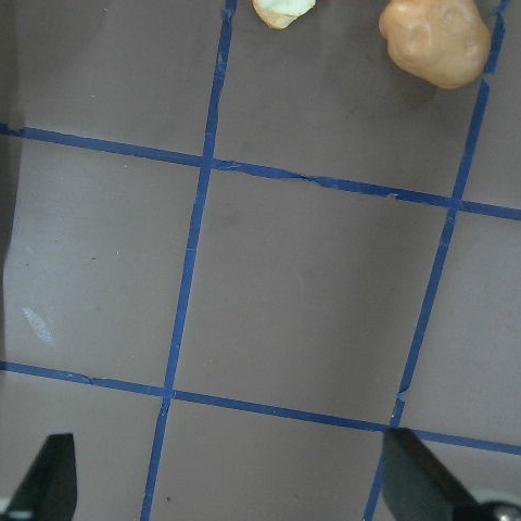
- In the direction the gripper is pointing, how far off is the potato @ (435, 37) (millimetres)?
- Roughly 266 millimetres.
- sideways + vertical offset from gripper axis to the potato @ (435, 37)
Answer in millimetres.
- Shift 185 millimetres right and 207 millimetres up.
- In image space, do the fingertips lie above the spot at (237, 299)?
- No.
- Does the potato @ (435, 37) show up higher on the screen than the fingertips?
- Yes.
